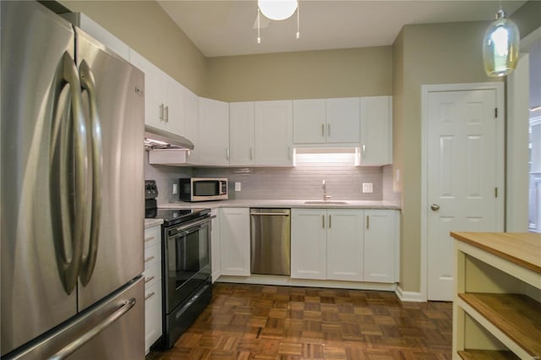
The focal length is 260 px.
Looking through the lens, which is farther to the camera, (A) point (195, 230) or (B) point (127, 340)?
(A) point (195, 230)

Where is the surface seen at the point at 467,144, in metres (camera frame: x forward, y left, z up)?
(2.54, -1.92, 0.35)

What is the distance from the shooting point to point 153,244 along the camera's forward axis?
172 cm

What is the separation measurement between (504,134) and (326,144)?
5.50 feet

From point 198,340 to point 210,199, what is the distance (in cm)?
154

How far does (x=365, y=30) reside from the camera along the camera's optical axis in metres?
2.76

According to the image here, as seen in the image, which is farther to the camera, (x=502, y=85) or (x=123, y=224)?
(x=502, y=85)

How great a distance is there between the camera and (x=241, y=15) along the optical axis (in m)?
2.52

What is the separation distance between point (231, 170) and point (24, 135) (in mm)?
2833

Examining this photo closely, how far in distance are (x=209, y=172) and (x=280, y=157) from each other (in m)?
1.07

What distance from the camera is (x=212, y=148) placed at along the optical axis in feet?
10.3

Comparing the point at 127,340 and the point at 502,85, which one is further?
the point at 502,85

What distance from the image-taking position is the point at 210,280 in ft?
8.41

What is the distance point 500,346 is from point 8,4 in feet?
7.75

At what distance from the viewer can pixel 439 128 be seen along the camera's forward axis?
257cm

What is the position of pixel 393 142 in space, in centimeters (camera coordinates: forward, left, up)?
(291, -138, 42)

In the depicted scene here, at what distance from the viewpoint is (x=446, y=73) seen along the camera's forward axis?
2578 mm

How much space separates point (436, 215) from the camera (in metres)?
2.58

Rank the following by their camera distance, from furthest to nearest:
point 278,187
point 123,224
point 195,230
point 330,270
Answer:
point 278,187 → point 330,270 → point 195,230 → point 123,224

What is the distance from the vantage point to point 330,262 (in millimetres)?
2832

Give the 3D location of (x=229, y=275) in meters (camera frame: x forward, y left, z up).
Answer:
(2.98, 0.47, -1.09)

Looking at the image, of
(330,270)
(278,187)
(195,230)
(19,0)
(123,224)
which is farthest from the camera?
(278,187)

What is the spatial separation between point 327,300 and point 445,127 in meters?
2.09
